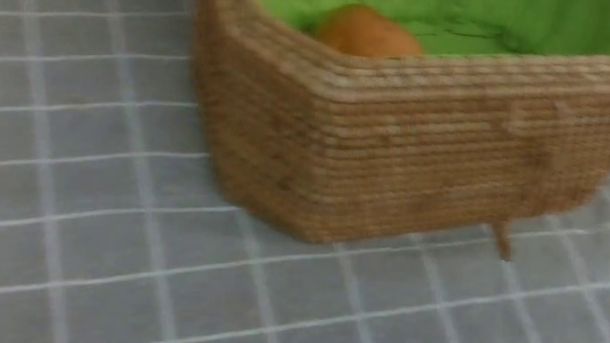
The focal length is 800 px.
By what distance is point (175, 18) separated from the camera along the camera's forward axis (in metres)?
0.55

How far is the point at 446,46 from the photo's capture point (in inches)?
21.29

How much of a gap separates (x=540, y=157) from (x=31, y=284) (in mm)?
268

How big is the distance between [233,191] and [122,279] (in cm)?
7.1

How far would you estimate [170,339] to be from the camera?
0.40m

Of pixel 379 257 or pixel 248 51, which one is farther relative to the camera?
pixel 379 257

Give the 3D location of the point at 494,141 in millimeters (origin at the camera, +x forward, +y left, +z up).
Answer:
(409, -98, 16)

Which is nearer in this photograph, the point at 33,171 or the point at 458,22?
the point at 33,171

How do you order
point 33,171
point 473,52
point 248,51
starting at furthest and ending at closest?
point 473,52, point 33,171, point 248,51

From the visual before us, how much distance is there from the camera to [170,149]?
0.48 metres

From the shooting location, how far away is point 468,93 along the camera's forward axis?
381 mm

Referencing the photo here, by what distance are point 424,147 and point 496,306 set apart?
0.12 metres

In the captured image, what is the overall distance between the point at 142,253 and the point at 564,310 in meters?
0.24

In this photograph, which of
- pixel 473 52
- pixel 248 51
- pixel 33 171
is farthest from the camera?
pixel 473 52

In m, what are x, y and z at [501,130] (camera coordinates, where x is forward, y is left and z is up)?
(0.402, -0.100, 0.021)

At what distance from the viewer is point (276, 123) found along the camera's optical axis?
1.244ft

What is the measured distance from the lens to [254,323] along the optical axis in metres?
0.41

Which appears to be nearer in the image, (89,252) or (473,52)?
(89,252)

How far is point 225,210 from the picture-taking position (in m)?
0.46

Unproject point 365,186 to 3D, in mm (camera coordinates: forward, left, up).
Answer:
(405, -30, -7)

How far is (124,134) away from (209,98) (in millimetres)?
82

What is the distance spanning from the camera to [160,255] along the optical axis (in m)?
0.43
